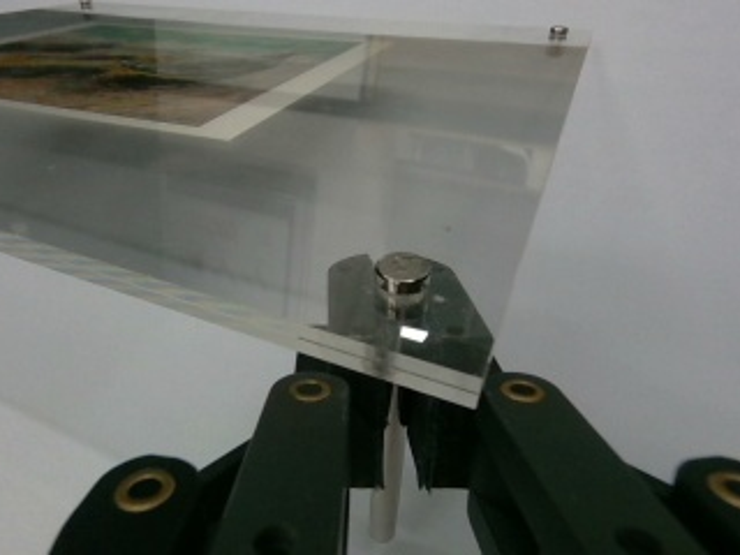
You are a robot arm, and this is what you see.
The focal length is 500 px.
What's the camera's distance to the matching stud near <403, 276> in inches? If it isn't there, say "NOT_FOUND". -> I'd say 3.5 inches.
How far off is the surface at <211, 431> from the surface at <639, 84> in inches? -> ~8.5 inches
